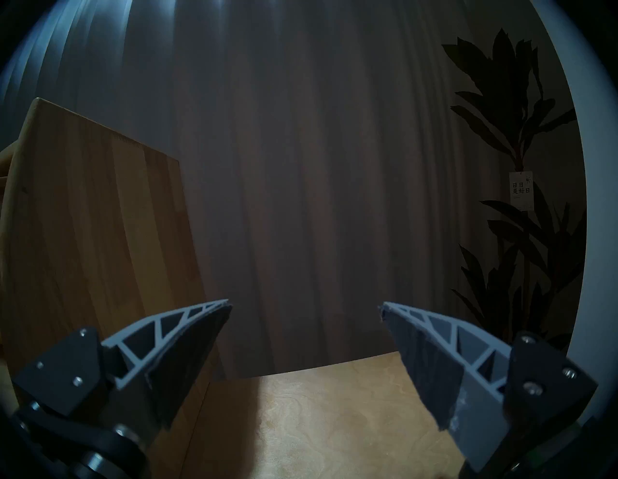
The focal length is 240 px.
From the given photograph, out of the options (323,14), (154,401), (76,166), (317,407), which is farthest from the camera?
(323,14)

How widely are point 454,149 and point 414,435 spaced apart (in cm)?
105.3

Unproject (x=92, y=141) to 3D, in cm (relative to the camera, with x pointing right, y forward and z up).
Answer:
(-19.9, 18.3, 9.0)

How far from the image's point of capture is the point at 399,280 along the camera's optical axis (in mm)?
991

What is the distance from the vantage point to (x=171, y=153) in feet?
2.858

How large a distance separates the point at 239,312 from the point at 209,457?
73.3 centimetres

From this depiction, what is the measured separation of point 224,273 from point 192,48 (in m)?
0.938

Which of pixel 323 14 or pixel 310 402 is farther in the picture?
pixel 323 14

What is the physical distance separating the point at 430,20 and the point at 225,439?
152.7 centimetres

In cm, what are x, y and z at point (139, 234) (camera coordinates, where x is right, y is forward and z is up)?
(-19.5, 25.7, 0.4)

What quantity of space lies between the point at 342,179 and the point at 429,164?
380mm

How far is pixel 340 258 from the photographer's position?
3.139 ft

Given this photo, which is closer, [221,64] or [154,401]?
[154,401]

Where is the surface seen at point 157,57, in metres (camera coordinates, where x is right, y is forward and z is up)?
(-0.617, 0.816, 0.750)

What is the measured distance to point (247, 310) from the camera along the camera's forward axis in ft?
3.147

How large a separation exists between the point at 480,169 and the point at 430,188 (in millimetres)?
278

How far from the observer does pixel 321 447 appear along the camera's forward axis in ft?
0.823

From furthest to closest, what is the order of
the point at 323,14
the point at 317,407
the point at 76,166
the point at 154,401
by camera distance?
the point at 323,14 → the point at 317,407 → the point at 76,166 → the point at 154,401

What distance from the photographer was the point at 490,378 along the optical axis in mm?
58

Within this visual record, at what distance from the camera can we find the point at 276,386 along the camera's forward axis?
14.52 inches

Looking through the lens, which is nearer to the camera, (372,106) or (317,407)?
(317,407)

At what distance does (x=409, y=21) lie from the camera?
0.840 metres

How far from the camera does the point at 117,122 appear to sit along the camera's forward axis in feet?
2.725
